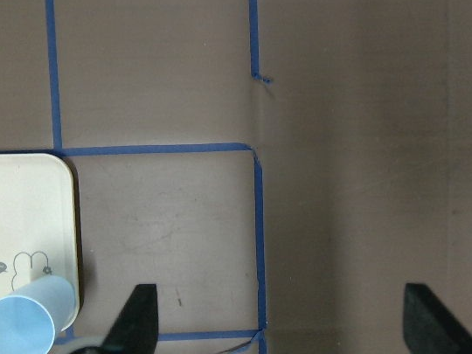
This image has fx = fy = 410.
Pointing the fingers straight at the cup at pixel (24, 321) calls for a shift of 281 mm left and 182 mm down.
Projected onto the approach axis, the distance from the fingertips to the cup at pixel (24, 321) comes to 291 mm.
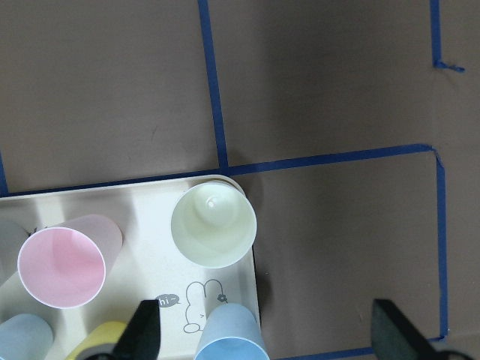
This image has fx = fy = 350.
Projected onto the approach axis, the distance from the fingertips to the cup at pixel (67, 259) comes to 198 mm.
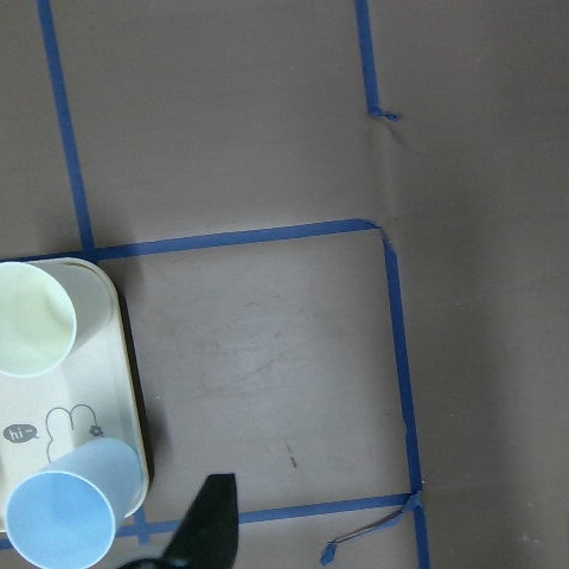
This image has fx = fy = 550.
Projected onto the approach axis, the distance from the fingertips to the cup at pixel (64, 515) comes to 251 mm.
